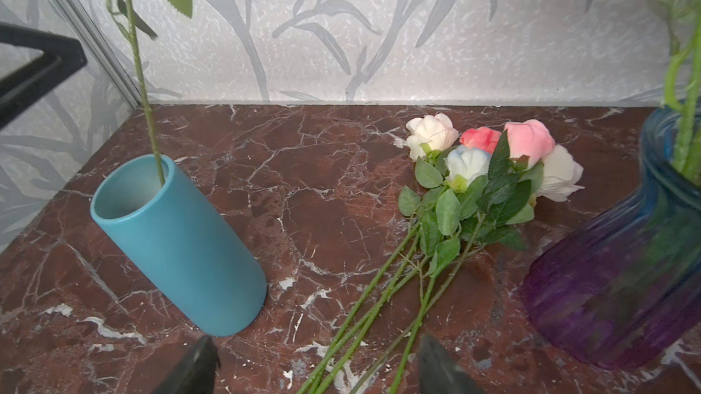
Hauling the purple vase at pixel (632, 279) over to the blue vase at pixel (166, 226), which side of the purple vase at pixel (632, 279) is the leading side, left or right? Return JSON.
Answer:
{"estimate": "left"}
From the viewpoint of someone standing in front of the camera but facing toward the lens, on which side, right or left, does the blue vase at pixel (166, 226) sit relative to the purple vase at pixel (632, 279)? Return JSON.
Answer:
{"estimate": "right"}
